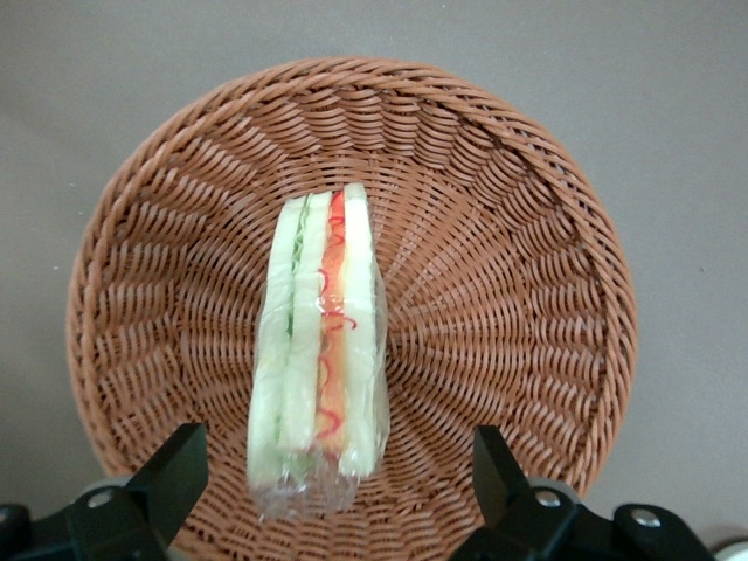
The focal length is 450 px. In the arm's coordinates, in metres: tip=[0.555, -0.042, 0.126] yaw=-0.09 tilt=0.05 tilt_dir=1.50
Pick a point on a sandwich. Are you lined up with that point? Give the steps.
Sandwich: pixel (321, 351)
Spot straight below the gripper: (343, 429)
Offset right in the image ~ -0.008 m
Offset up in the image ~ 0.026 m
Image right, in the arm's axes = (cos(yaw), sin(yaw)) = (cos(-0.09), sin(-0.09)) = (0.996, -0.090)
Image up, in the arm's axes = (-sin(yaw), cos(yaw)) = (0.090, 0.996)
Move = offset right * image right + offset up * image up = -0.008 * (0.996, -0.090) + 0.026 * (0.090, 0.996) = (-0.006, 0.027) m
Target = tip + move = (0.555, -0.042) + (-0.006, 0.027) = (0.549, -0.015) m
Length of the move = sqrt((-0.006)**2 + 0.027**2) = 0.028 m
Lined up (within 0.02 m)? 0.028 >= 0.02, so no
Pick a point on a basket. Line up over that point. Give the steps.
Basket: pixel (514, 303)
Spot straight below the gripper: (343, 429)
Offset right in the image ~ 0.096 m
Offset up in the image ~ 0.029 m
Image right, in the arm's axes = (cos(yaw), sin(yaw)) = (cos(-0.09), sin(-0.09)) = (0.996, -0.090)
Image up, in the arm's axes = (-sin(yaw), cos(yaw)) = (0.090, 0.996)
Move = offset right * image right + offset up * image up = 0.096 * (0.996, -0.090) + 0.029 * (0.090, 0.996) = (0.098, 0.020) m
Target = tip + move = (0.555, -0.042) + (0.098, 0.020) = (0.653, -0.022) m
Length of the move = sqrt(0.098**2 + 0.020**2) = 0.100 m
Lined up already (within 0.02 m)? 0.100 >= 0.02, so no
